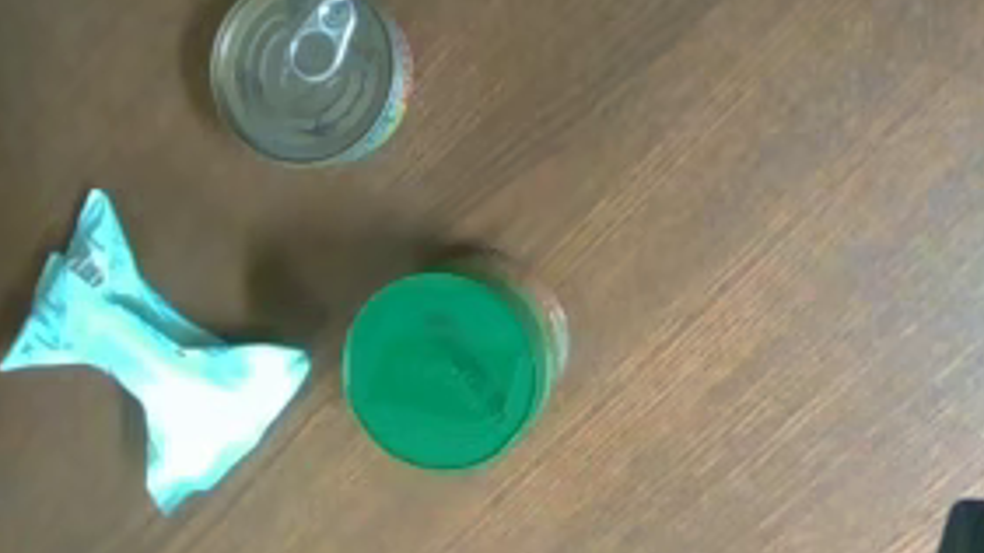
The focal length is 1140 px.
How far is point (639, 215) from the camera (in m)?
0.436
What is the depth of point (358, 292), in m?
0.468
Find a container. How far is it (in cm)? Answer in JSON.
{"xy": [309, 47], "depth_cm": 44.2}
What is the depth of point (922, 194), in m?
0.407
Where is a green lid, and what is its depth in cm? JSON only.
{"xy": [442, 344], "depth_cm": 37.2}
